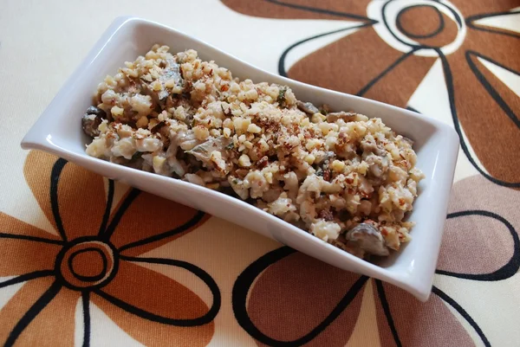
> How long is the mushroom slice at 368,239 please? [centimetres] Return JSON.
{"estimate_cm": 1.9}
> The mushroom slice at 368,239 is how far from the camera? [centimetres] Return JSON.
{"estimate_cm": 30.5}
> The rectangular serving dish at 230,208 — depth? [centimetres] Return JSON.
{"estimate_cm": 31.4}
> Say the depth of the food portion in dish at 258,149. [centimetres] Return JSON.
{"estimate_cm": 32.3}
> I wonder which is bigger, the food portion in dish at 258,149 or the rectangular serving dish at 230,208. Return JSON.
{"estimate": "rectangular serving dish"}
